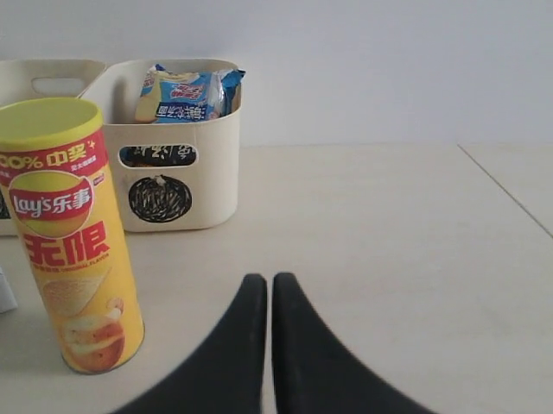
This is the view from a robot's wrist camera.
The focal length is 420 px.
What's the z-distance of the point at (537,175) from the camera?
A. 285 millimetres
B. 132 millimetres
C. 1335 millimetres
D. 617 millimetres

D

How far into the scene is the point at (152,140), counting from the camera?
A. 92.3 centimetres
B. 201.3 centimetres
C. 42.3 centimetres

C

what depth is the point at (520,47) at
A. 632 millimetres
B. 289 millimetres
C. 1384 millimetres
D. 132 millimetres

A

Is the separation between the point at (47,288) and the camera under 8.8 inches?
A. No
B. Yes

A

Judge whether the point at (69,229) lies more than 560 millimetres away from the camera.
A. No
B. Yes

A

